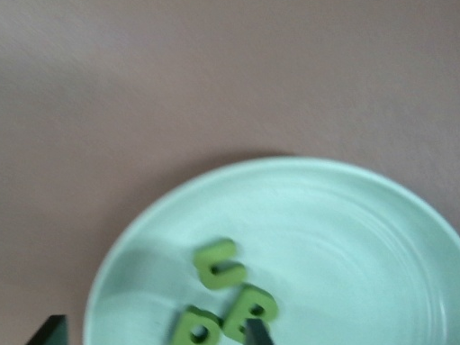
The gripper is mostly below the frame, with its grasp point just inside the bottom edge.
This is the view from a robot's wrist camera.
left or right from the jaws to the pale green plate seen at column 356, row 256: right
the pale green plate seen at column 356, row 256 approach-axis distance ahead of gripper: 18 mm
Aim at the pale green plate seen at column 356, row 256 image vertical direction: up
